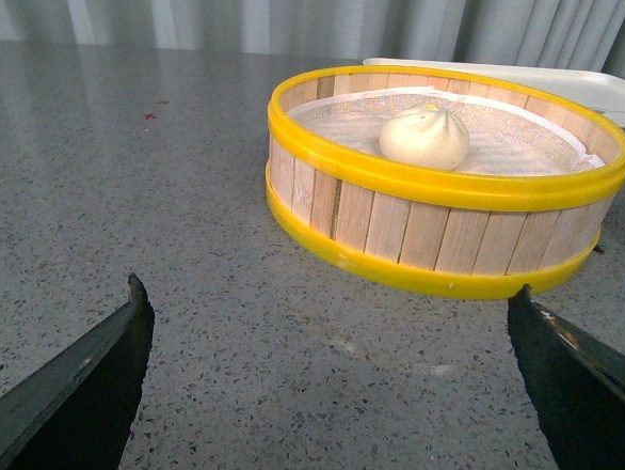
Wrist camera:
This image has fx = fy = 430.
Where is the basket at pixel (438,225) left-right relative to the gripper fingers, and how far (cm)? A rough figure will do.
About 6 centimetres to the right, I think.
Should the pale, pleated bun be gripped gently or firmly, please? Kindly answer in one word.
Gently
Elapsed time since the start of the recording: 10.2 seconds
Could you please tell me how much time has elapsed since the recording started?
10.2 seconds have elapsed since the recording started.
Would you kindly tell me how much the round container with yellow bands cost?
Can't tell from the photo
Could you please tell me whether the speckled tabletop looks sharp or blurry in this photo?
Fairly sharp
